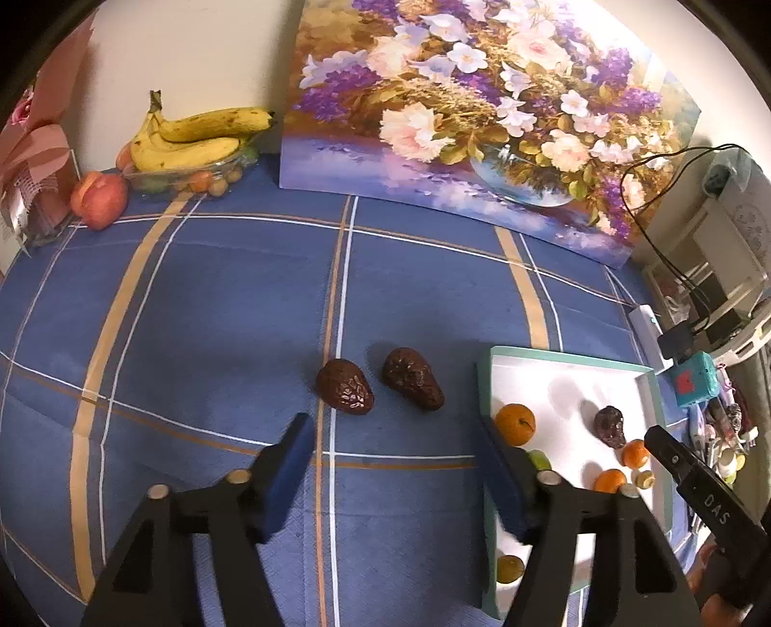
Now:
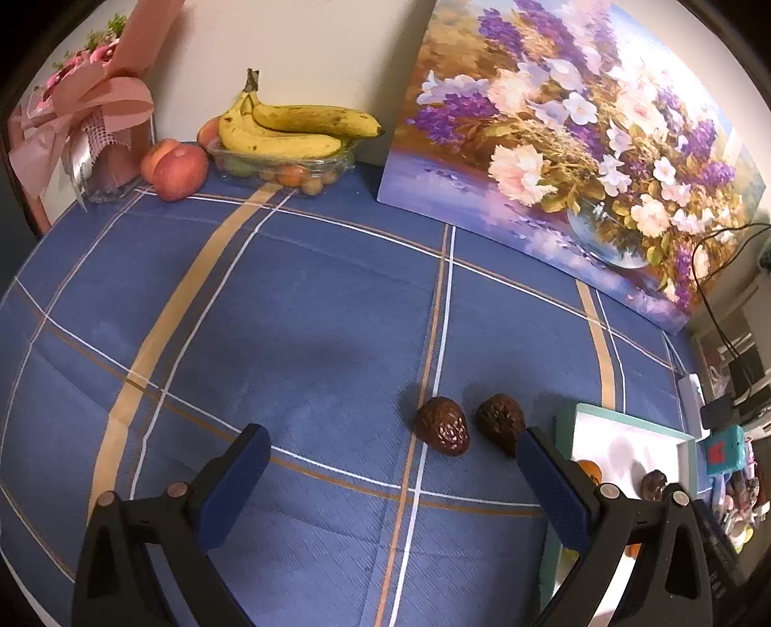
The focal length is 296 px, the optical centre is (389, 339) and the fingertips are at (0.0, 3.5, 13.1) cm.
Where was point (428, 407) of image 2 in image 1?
[323, 371]
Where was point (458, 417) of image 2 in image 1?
[352, 375]
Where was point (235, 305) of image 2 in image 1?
[158, 311]
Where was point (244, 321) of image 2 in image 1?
[166, 324]
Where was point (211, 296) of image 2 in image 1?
[138, 308]
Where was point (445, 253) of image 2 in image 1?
[345, 224]
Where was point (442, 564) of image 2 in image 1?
[372, 524]
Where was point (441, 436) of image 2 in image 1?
[339, 396]
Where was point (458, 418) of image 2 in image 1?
[353, 376]
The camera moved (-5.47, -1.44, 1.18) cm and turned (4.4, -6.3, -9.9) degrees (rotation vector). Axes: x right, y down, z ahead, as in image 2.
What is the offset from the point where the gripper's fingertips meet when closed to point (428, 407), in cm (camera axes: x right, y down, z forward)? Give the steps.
Match in image 1: (323, 371)
Lens distortion: small
Without the rotation = (323, 371) rotated by (-4.4, 6.3, 9.9) degrees = (349, 384)
Disparity in x = 349 - 428 = -79 px
Pixels from centre = 349 - 389 = -40 px
Depth = (focal length * move right - pixels from centre * move ahead) / disparity = (296 * (-5.47) - (-40) * 1.18) / (-79) = (-1619.12 - (-47.2)) / (-79) = -1571.92 / (-79) = 19.9 cm
Right of the camera ~ 2.7 cm
Down from the camera ~ 4.7 cm
From the fingertips = (right, down, depth) - fingertips = (2.7, 4.7, 19.9) - (0.0, 3.5, 13.1) = (2.7, 1.2, 6.8) cm
Between the fingers? no
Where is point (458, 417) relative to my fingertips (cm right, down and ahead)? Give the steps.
Match in image 1: (352, 375)
Lens distortion: small
Without the rotation = (352, 375) rotated by (-4.4, 6.3, 9.9) degrees = (377, 394)
Disparity in x = 377 - 458 = -81 px
Pixels from centre = 377 - 389 = -12 px
Depth = (focal length * move right - pixels from centre * move ahead) / disparity = (296 * (-5.47) - (-12) * 1.18) / (-81) = (-1619.12 - (-14.16)) / (-81) = -1604.96 / (-81) = 19.8 cm
Right of the camera ~ 4.8 cm
Down from the camera ~ 5.5 cm
From the fingertips = (right, down, depth) - fingertips = (4.8, 5.5, 19.8) - (0.0, 3.5, 13.1) = (4.8, 2.0, 6.7) cm
Between the fingers? no
